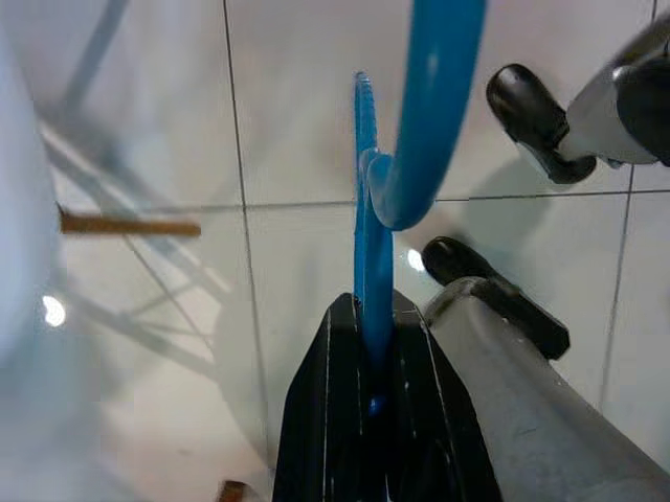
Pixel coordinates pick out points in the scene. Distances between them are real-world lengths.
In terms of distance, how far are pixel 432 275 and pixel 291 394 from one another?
0.602 meters

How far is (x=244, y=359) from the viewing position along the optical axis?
0.730 metres

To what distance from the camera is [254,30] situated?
0.612m

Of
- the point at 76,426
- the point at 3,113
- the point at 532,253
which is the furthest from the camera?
the point at 76,426

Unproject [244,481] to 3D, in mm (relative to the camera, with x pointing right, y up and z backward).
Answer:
(-179, -443, -806)

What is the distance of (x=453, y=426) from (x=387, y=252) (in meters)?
0.032

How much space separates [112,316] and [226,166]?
1.113ft

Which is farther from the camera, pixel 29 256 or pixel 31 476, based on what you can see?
pixel 31 476

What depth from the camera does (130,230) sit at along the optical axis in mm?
533

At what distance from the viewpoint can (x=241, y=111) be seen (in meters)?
0.638

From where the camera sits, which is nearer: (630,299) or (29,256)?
(29,256)

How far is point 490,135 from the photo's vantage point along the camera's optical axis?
62.1cm

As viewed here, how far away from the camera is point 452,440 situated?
0.065m

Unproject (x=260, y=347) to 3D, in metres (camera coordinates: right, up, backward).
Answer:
(-0.133, -0.167, -0.724)

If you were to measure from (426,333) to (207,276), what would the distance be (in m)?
0.657

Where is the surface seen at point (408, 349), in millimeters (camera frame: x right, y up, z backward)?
(13, -18, -77)

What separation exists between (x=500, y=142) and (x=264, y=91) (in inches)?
14.02

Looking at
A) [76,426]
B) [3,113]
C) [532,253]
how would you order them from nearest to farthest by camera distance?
[3,113] < [532,253] < [76,426]

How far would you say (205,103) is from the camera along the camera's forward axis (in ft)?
2.091

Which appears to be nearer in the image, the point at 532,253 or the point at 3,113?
the point at 3,113

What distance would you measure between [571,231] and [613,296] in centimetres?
13.6

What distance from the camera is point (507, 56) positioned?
0.599 meters

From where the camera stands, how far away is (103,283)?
0.721 meters
